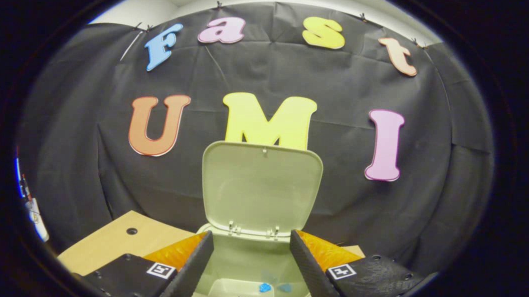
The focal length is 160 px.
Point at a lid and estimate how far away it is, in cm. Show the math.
Pixel: (260, 178)
Edge pixels: (202, 183), (316, 195)
Apparent size = sqrt((316 - 202)^2 + (195 - 183)^2) = 115 px
Physical size: about 19.0 cm
Distance from the camera = focal length * physical size / apparent size = 160 * 19.0 / 115 = 26.4 cm
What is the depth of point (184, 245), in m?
0.106
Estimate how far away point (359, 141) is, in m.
0.479
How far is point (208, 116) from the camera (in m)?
0.562
